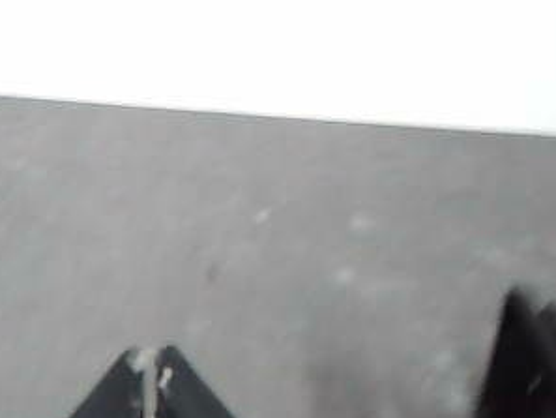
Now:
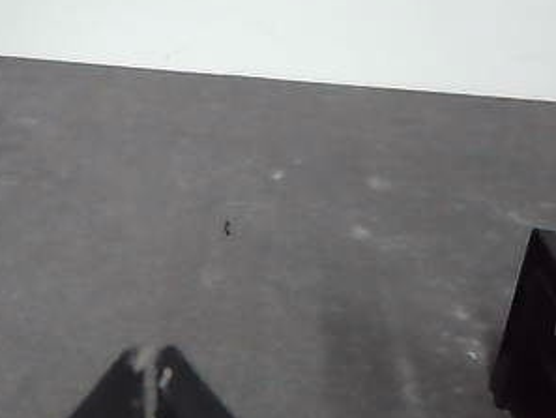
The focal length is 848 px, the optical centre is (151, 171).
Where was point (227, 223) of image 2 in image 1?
[212, 269]
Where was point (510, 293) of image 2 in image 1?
[491, 336]
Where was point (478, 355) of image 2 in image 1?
[461, 401]
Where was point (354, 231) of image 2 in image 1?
[337, 274]
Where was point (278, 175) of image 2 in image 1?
[262, 216]
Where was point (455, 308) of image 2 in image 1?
[438, 353]
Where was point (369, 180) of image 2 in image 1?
[352, 220]
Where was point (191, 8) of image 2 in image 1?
[176, 47]
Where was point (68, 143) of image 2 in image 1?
[55, 186]
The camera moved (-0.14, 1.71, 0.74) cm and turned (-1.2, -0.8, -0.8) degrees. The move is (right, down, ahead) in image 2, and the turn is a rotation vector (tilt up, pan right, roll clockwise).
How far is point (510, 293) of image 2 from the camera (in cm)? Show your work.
In image 1: (491, 336)
Lens distortion: small
With the camera's turn undone = (491, 336) rotated by (1.2, 0.8, 0.8) degrees = (501, 323)
Parallax in y = 323 - 293 = 30 px
Pixels from centre = 323 - 171 = 152 px
Depth = (focal length × move down - pixels from centre × move ahead) / parallax = (848 × 1.71 - 152 × 0.74) / 30 = (1450.08 - 112.48) / 30 = 1337.6 / 30 = 44.6 cm
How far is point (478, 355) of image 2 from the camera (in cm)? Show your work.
In image 1: (461, 401)
Lens distortion: small
With the camera's turn undone = (461, 401) rotated by (1.2, 0.8, 0.8) degrees = (470, 388)
Parallax in y = 388 - 355 = 33 px
Pixels from centre = 388 - 171 = 217 px
Depth = (focal length × move down - pixels from centre × move ahead) / parallax = (848 × 1.71 - 217 × 0.74) / 33 = (1450.08 - 160.58) / 33 = 1289.5 / 33 = 39.1 cm
